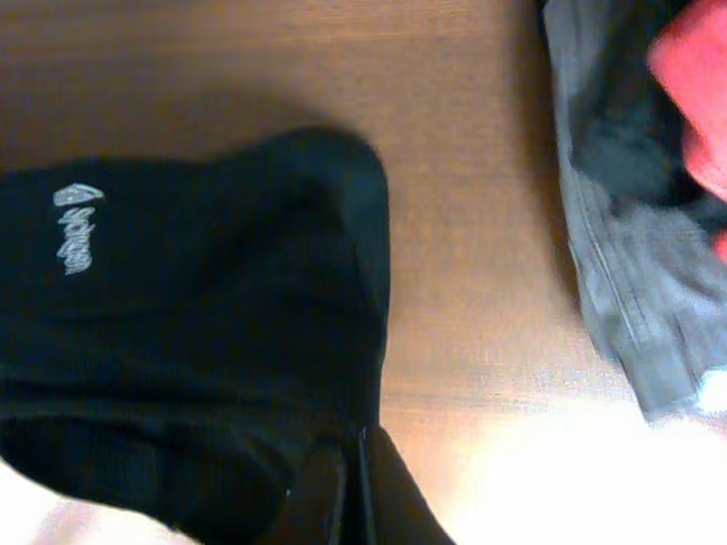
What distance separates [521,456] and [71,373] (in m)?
0.335

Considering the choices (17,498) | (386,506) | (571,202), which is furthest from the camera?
(17,498)

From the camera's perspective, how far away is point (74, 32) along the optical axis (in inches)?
15.29

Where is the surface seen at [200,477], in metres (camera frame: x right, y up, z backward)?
(-0.120, -0.151, -0.357)

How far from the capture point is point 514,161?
342 mm

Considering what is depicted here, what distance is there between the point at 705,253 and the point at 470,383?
6.58 inches

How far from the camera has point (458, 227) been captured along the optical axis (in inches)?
13.85

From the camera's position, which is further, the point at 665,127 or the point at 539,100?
the point at 539,100

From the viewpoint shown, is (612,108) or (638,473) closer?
(612,108)

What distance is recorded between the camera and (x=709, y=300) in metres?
0.276

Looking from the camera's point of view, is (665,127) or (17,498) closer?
(665,127)

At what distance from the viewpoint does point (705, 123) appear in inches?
7.90

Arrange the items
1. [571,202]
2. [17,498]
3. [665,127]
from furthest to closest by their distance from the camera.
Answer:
[17,498] > [571,202] > [665,127]

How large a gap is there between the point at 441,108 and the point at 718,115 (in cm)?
18.1

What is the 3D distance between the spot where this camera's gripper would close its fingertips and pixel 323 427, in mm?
249

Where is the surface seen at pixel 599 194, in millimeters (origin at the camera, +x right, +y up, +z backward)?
(133, 44, -280)

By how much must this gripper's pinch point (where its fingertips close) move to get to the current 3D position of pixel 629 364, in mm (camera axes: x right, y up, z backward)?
(153, -18, -187)

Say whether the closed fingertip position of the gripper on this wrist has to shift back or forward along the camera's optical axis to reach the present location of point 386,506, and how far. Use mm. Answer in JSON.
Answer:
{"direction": "back", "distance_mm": 32}

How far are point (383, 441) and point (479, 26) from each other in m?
0.332

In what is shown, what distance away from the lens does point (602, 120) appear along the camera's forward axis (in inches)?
10.36

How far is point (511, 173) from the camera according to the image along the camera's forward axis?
1.126 ft

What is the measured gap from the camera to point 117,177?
0.381 meters

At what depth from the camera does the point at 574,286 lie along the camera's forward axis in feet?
1.122

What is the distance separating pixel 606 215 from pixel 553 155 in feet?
0.249

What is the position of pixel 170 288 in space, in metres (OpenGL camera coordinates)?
(-0.144, -0.012, -0.364)

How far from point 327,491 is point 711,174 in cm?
23.5

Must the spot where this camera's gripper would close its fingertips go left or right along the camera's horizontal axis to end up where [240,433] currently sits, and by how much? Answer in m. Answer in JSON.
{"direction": "left", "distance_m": 0.084}
